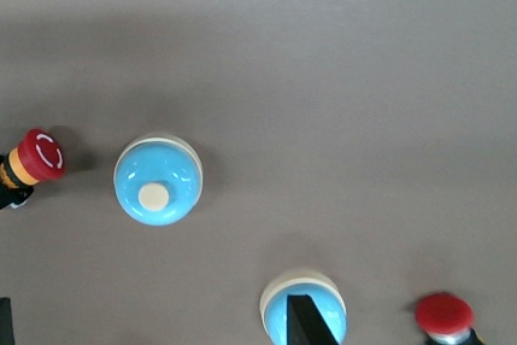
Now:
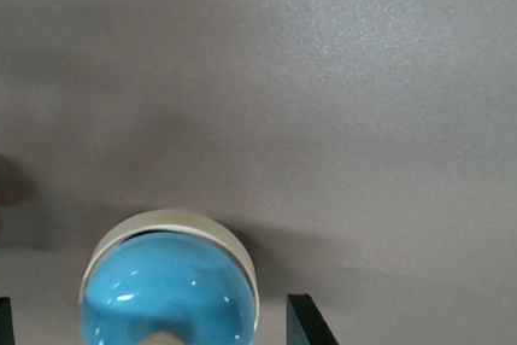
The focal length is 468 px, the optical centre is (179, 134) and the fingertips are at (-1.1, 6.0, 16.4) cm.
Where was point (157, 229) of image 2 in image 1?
[147, 143]
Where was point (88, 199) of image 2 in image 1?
[110, 138]
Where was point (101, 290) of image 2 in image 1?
[123, 172]
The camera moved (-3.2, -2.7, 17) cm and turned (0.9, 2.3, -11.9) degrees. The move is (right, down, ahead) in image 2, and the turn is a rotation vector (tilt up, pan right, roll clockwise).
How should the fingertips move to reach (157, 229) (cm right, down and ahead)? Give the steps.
In image 1: (147, 143)
Lens distortion: small
Without the rotation = (147, 143) rotated by (-0.9, -2.3, 11.9) degrees = (126, 142)
Parallax in y = 142 - 229 = -87 px
Pixels from centre = 142 - 134 = 8 px
Depth = (focal length × move down - pixels from centre × move ahead) / parallax = (468 × (-2.7) - 8 × 17) / (-87) = (-1263.6 - 136) / (-87) = -1399.6 / (-87) = 16.1 cm
Right of the camera = (x - centre x) × depth / focal length = (157 - 179) × 16.1 / 468 = -0.8 cm
Down from the camera = (y - centre y) × depth / focal length = (229 - 134) × 16.1 / 468 = 3.3 cm
Offset = (right, down, depth) - fingertips = (-0.8, 3.3, 16.1) - (-1.1, 6.0, 16.4) = (0.3, -2.7, -0.3) cm
Between the fingers? no
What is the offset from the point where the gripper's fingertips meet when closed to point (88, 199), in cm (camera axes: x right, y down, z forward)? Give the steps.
In image 1: (110, 138)
Lens distortion: small
Without the rotation = (110, 138) rotated by (-0.9, -2.3, 11.9) degrees = (91, 129)
Parallax in y = 129 - 199 = -70 px
Pixels from centre = 129 - 134 = -5 px
Depth = (focal length × move down - pixels from centre × move ahead) / parallax = (468 × (-2.7) - (-5) × 17) / (-70) = (-1263.6 - (-85)) / (-70) = -1178.6 / (-70) = 16.8 cm
Right of the camera = (x - centre x) × depth / focal length = (88 - 179) × 16.8 / 468 = -3.3 cm
Down from the camera = (y - centre y) × depth / focal length = (199 - 134) × 16.8 / 468 = 2.3 cm
Offset = (right, down, depth) - fingertips = (-3.3, 2.3, 16.8) - (-1.1, 6.0, 16.4) = (-2.2, -3.7, 0.4) cm
Between the fingers? no
